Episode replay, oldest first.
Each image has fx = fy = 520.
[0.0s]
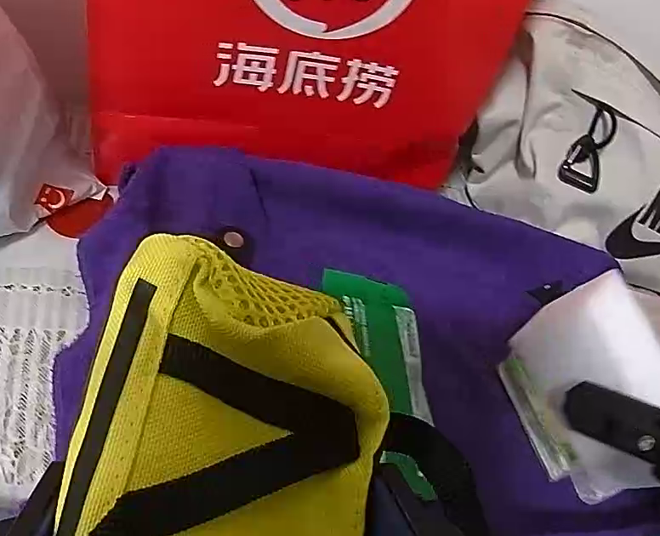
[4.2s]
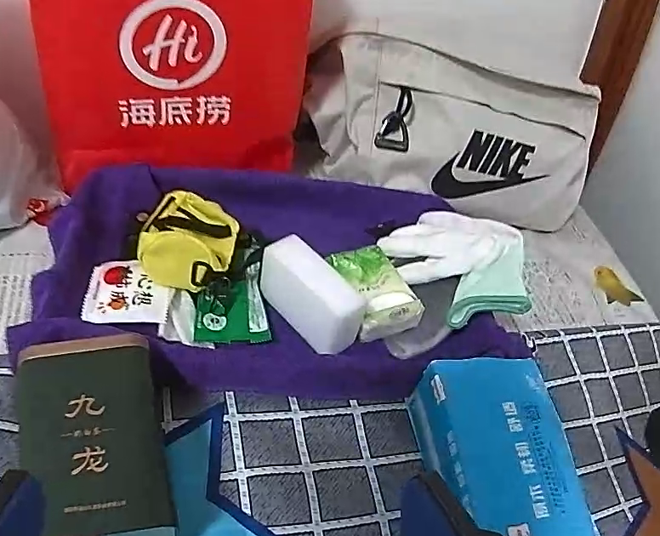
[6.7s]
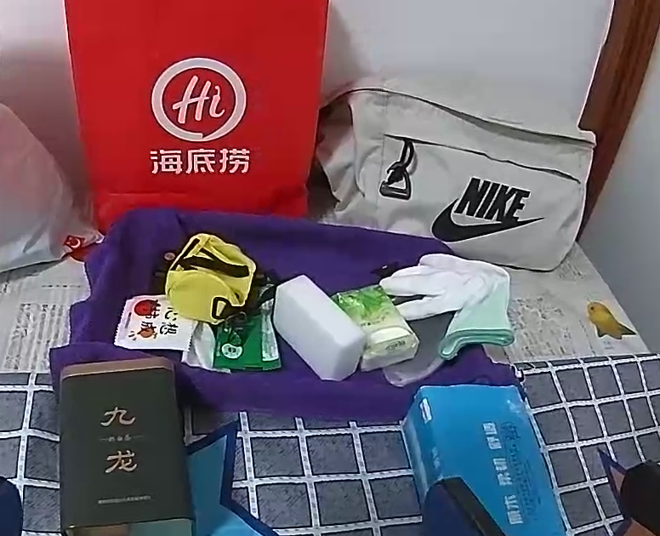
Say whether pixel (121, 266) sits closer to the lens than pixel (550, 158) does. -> Yes
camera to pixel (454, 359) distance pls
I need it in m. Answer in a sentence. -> The range from the camera to pixel (454, 359) is 0.452 m.
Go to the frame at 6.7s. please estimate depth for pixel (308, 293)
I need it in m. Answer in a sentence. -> Pixel (308, 293) sits 0.426 m from the camera.
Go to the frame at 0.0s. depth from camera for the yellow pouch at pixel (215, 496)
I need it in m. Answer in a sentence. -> The yellow pouch at pixel (215, 496) has a depth from the camera of 0.092 m.
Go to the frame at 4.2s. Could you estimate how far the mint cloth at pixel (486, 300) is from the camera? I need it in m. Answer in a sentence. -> The depth at the mint cloth at pixel (486, 300) is 0.374 m.
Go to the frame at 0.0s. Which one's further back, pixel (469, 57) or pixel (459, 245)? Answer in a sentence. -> Ranking pixel (469, 57) and pixel (459, 245) by depth, the farther comes out as pixel (459, 245).
